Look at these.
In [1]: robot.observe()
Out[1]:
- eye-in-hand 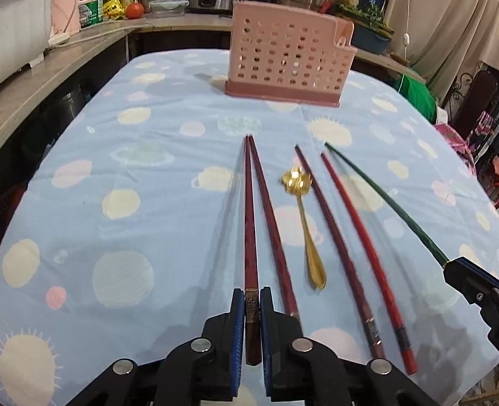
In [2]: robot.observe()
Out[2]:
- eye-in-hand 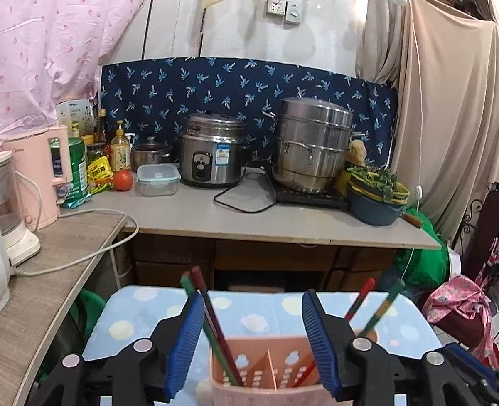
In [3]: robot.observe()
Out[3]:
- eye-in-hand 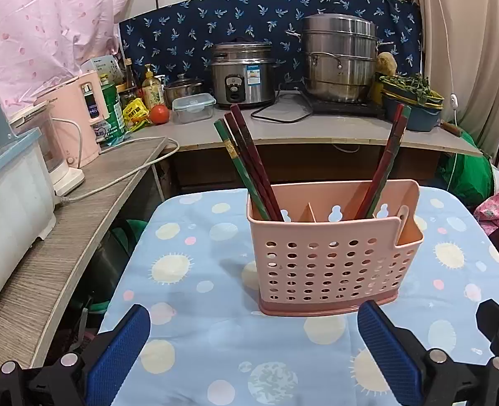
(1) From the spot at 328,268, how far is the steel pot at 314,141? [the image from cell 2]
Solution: 45.4 centimeters
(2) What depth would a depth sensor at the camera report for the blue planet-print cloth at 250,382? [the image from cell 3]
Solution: 22.0 centimeters
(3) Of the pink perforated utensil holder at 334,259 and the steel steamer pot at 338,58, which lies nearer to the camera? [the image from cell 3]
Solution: the pink perforated utensil holder
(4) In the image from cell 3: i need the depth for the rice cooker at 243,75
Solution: 83.3 centimeters
